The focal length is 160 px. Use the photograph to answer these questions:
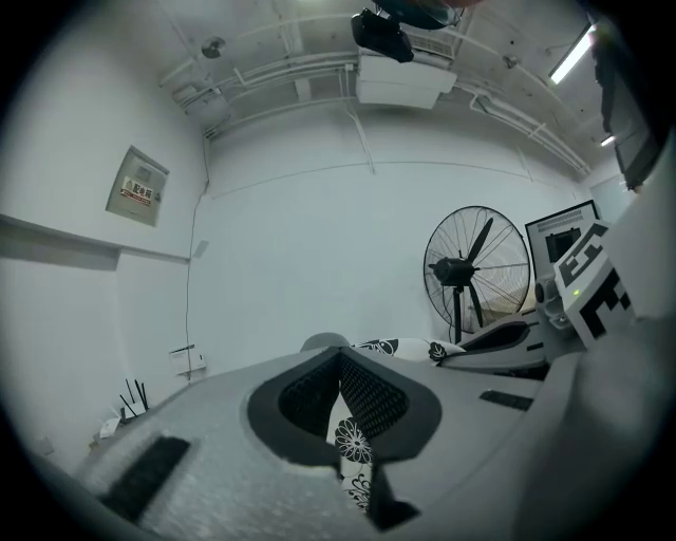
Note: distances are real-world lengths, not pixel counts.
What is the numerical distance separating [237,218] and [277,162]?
2.326 feet

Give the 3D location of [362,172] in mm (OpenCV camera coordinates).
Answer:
(247, -928, 1355)

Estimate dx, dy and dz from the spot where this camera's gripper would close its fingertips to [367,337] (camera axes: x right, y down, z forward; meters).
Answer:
(0.237, 0.486, 1.111)

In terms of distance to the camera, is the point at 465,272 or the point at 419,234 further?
the point at 419,234

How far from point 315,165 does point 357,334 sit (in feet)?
5.24

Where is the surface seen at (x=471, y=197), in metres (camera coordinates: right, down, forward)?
(1.421, -0.781, 1.294)

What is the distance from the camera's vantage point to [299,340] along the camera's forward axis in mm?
1239

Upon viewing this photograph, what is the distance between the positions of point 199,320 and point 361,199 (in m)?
1.98

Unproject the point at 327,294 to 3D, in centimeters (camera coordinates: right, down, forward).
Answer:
(-7.0, 18.7, 126.6)

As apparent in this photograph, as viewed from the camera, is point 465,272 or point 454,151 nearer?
point 465,272

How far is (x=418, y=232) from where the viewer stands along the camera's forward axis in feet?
4.20

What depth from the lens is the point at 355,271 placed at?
4.178ft

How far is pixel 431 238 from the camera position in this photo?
1.17 meters

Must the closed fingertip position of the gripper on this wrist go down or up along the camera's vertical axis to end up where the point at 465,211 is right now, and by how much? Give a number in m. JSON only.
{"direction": "up", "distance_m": 0.434}

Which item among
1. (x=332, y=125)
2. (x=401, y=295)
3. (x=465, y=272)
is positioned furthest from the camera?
(x=332, y=125)

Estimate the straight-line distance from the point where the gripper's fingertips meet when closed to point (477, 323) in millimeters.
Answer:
1098

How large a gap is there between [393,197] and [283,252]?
1090 mm

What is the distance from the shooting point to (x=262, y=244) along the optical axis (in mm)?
1328

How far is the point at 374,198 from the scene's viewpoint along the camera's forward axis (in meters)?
1.33

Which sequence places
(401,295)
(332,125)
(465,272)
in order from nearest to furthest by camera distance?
(465,272), (401,295), (332,125)

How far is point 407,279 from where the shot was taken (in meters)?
1.25

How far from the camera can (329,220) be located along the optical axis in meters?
1.32

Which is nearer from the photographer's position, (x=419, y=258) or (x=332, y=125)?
(x=419, y=258)

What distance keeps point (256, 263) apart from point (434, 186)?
72.42 inches

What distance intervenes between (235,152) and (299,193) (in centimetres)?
112.7

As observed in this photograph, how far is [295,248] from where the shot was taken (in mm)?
1311

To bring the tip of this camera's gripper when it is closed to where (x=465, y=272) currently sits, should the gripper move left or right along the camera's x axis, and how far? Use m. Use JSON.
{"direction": "right", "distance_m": 0.729}
